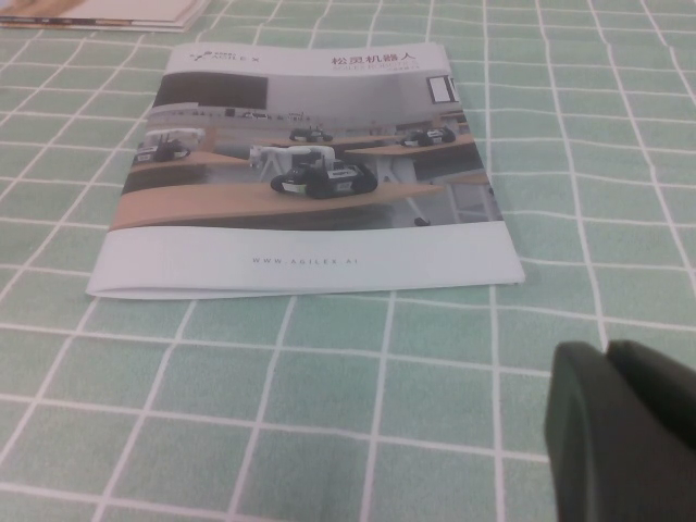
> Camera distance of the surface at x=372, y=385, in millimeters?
270 millimeters
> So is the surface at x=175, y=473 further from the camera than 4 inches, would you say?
Yes
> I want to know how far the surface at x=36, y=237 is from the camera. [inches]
13.9 inches
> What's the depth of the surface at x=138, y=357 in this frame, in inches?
11.3 inches
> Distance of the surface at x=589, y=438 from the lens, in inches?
2.6 inches
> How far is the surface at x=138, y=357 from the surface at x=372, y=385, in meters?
0.103 meters
